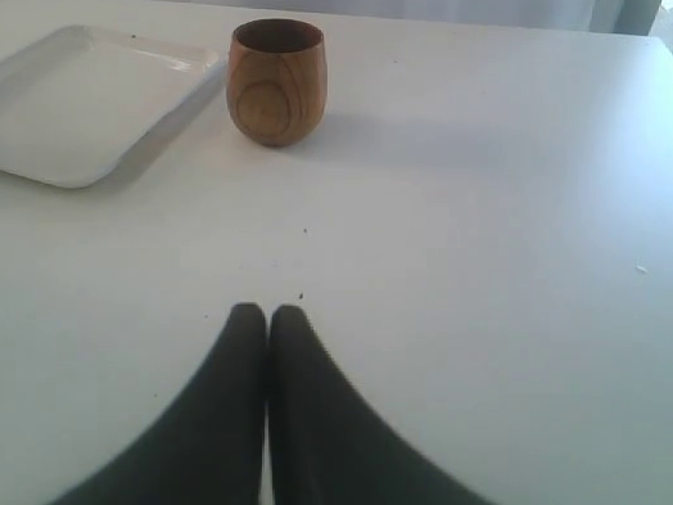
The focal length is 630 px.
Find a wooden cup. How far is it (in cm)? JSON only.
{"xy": [276, 80], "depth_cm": 44.3}
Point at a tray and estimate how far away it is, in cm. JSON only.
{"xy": [58, 107], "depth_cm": 53.1}
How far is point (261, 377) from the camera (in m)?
0.092
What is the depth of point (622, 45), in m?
0.650
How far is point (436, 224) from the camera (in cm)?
40.6
